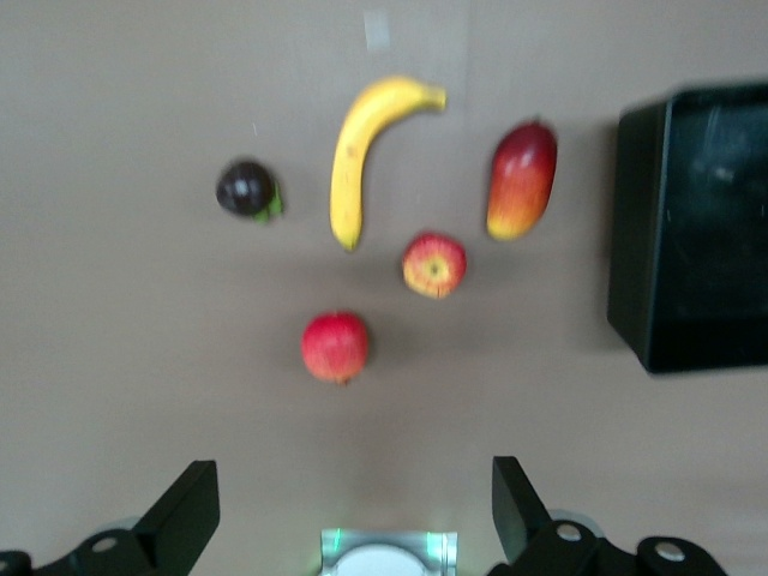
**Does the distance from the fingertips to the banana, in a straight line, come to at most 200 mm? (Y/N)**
N.

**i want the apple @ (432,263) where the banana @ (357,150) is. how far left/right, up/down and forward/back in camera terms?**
Left by 77 mm, up by 114 mm, back by 6 mm.

